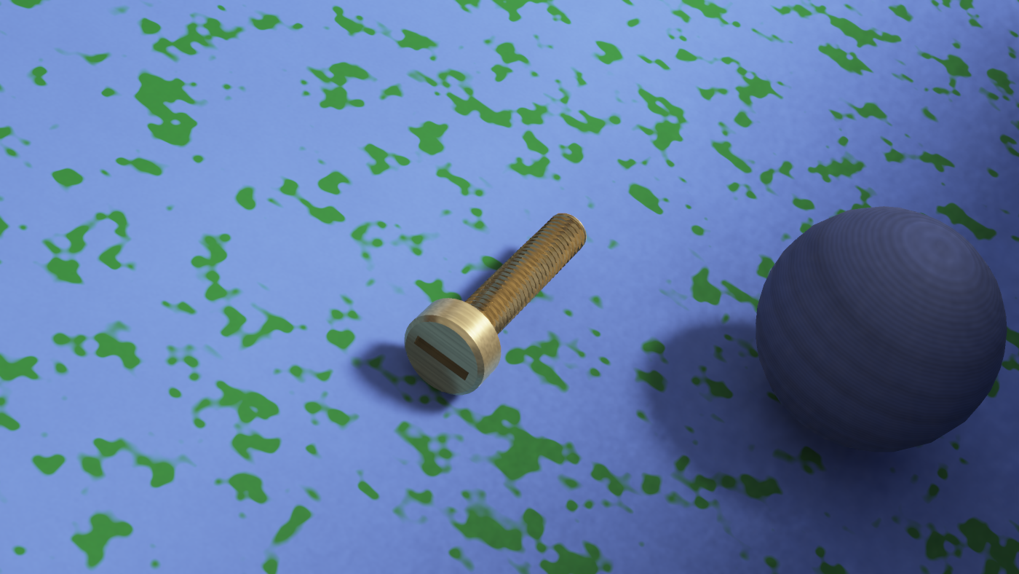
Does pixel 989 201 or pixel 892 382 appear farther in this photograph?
pixel 989 201

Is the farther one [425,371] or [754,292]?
[754,292]

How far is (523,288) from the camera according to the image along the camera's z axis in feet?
0.93

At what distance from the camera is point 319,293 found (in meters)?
0.28

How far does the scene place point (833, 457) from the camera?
297 millimetres

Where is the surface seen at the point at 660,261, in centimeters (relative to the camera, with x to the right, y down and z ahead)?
(2.9, -0.5, 31.6)

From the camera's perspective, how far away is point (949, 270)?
0.27m

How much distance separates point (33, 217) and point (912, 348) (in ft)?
0.47

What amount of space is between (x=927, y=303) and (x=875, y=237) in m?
0.01

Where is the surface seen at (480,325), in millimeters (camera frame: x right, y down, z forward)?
(-5, 6, 266)

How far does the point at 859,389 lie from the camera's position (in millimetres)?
273

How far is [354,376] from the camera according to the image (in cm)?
27.0

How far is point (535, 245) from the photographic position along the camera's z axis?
0.29 metres

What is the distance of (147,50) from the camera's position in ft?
1.00

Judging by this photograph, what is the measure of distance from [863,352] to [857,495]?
3.4cm

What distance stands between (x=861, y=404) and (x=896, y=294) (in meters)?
0.02
